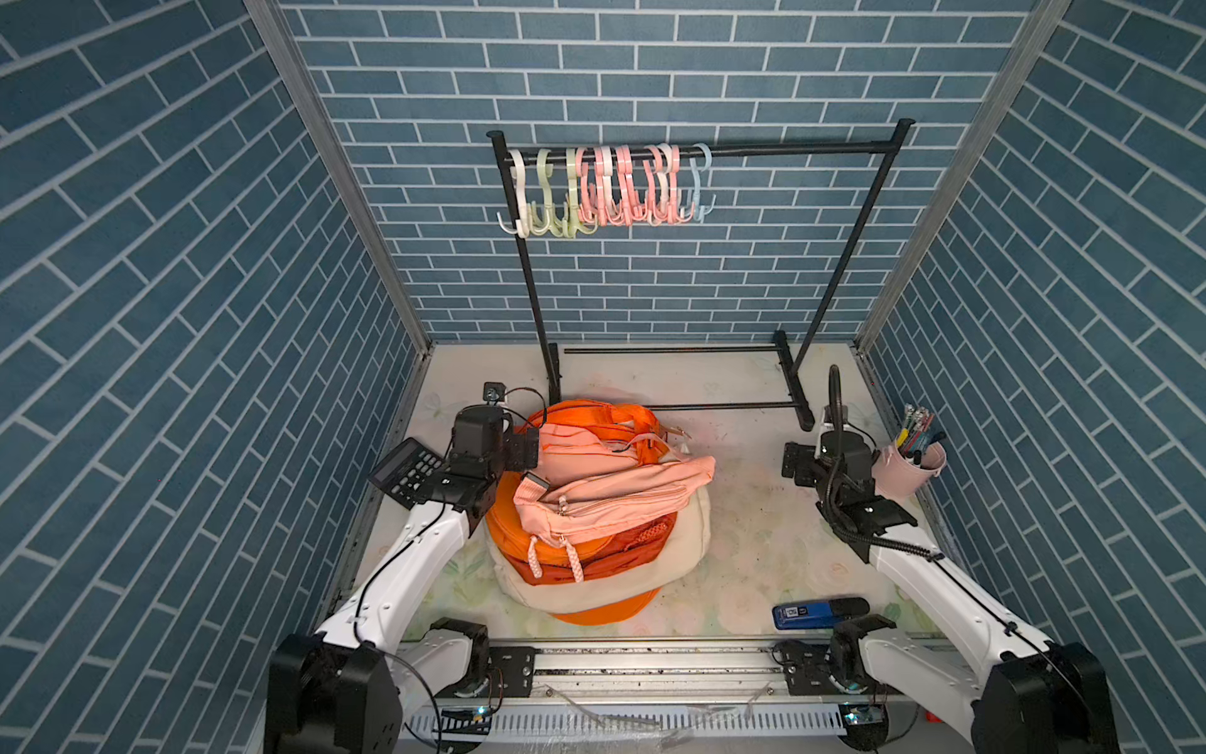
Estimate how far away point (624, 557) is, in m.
0.728
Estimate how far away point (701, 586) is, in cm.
84.7
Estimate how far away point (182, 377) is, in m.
0.583
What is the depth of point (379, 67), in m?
0.781
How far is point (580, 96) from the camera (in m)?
0.809
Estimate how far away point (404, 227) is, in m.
1.008
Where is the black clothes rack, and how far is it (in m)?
(790, 371), 1.144 m
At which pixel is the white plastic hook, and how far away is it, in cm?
(521, 229), 72.2 cm
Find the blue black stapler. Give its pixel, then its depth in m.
(813, 611), 0.774 m
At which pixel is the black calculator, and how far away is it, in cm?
(407, 471), 96.4 cm
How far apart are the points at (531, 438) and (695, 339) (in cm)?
64.4
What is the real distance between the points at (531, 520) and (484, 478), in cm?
9.2
